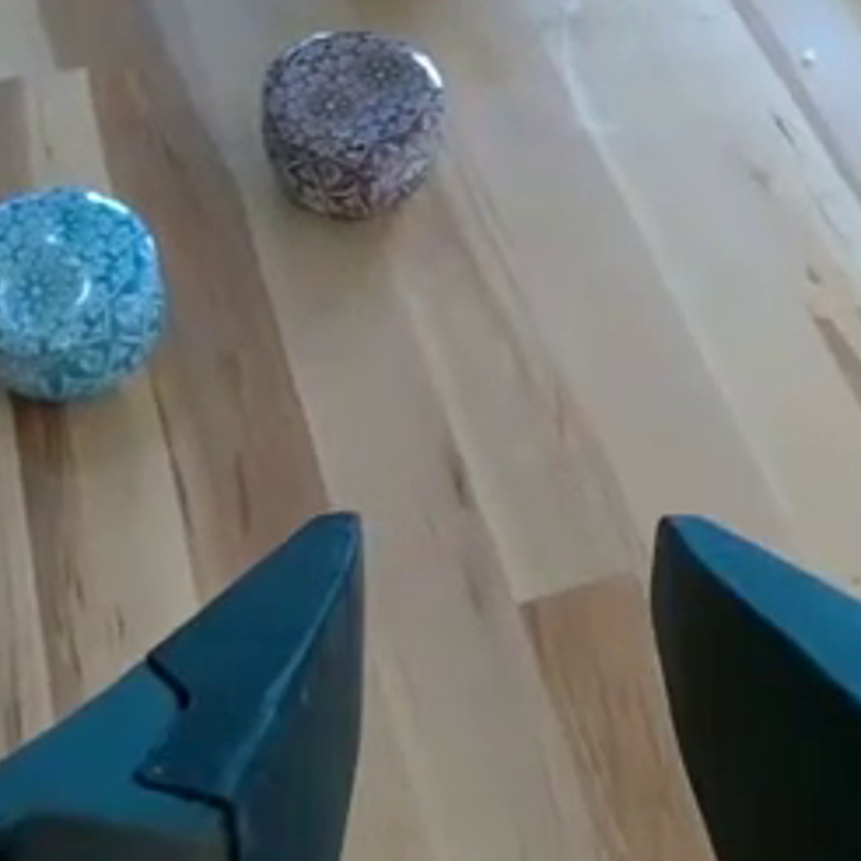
Question: is the pink patterned holder located at column 355, row 92 more than 30 mm across
True or false?
Answer: True

Question: Given the pale blue holder located at column 54, row 260, is the pink patterned holder located at column 355, row 92 down or up from it in the picture?
Answer: Up

Question: Reply with right or left: which side of the pink patterned holder located at column 355, row 92 is the pale blue holder located at column 54, row 260 on in the image?
Answer: Left

